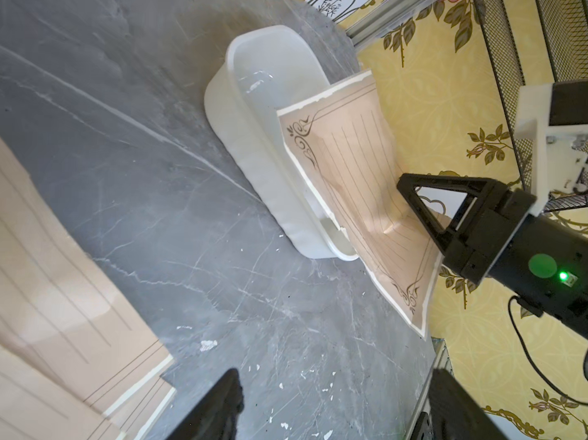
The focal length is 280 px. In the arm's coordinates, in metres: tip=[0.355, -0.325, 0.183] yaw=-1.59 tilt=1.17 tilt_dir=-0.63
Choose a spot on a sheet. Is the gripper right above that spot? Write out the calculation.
Sheet: pixel (337, 133)
Going straight down, the gripper lands at: (150, 367)
Error right in the image ≈ 0.073 m
Error up in the image ≈ 0.170 m
Image right, in the arm's axes = (cos(yaw), sin(yaw)) = (cos(-1.59), sin(-1.59)) = (-0.019, -1.000)
Image up, in the arm's axes = (-sin(yaw), cos(yaw)) = (1.000, -0.019)
Move = error right × image right + error up × image up = 0.073 × (-0.019, -1.000) + 0.170 × (1.000, -0.019) = (0.169, -0.076) m
New position = tip + move = (0.355, -0.325) + (0.169, -0.076) = (0.524, -0.401) m
Length of the move = √(0.169² + (-0.076)²) = 0.185 m
Lined up (within 0.02 m)? 0.185 ≥ 0.02, so no
